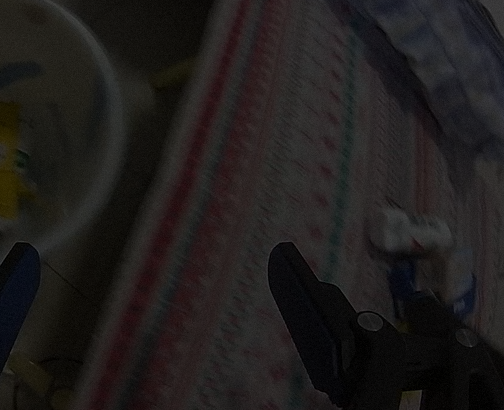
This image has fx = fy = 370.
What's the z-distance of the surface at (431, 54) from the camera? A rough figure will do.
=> 40 cm
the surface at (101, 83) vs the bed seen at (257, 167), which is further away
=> The bed seen at (257, 167)
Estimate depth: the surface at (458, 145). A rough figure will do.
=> 54 cm
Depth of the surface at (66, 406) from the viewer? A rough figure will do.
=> 28 cm
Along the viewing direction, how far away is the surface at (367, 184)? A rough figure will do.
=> 36 cm
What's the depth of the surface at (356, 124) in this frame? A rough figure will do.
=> 37 cm
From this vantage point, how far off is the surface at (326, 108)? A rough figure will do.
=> 34 cm
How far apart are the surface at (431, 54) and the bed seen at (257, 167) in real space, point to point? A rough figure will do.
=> 31 cm
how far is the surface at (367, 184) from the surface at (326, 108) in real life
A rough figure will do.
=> 9 cm
